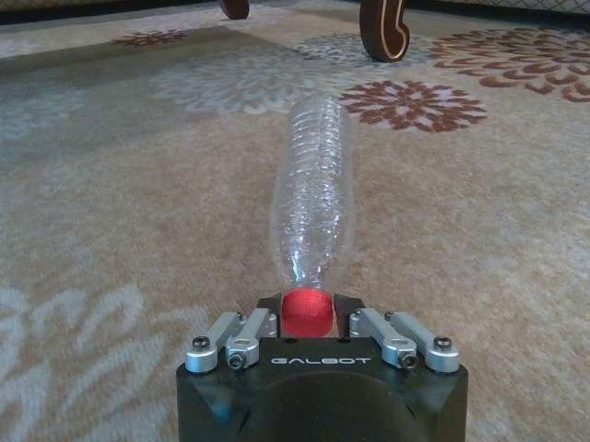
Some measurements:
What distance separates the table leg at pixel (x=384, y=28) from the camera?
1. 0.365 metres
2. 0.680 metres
2
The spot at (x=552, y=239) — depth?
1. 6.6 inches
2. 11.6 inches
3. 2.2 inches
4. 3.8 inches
2
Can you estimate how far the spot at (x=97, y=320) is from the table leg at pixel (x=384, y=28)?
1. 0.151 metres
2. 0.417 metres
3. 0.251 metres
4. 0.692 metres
4
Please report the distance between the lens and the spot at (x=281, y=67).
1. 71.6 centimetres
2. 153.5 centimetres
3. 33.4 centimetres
1
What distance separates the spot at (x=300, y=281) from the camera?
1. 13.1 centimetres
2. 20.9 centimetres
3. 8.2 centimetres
2
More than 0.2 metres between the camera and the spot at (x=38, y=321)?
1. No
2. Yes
2
